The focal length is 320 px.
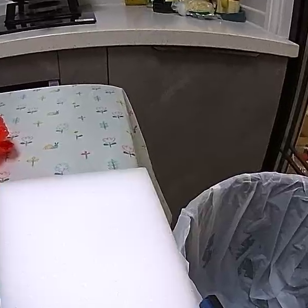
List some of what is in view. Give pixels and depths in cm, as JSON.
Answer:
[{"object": "lined trash bin", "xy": [292, 267], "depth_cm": 39.6}, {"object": "white foam block", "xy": [93, 288], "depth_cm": 9.8}]

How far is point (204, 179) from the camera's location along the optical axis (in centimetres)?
105.1

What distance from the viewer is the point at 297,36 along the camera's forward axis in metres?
0.830

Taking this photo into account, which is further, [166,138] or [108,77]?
[166,138]

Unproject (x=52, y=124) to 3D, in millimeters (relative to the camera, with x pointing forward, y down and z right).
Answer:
(437, -46, -143)

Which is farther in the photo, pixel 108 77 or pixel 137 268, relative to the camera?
pixel 108 77

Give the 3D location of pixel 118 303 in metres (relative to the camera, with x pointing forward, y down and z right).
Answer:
(0.096, 0.049, -0.011)

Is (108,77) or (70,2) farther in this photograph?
(70,2)

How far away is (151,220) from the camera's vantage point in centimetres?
12.5

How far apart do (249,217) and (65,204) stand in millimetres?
299

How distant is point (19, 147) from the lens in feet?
1.258

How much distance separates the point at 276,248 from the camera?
395 mm

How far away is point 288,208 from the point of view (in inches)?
14.09

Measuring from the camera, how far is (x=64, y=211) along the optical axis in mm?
119

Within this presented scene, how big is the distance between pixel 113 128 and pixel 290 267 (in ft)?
1.022

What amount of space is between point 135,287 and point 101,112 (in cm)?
39.2

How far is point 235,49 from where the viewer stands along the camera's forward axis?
2.605 feet

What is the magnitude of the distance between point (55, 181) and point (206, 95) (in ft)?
2.579
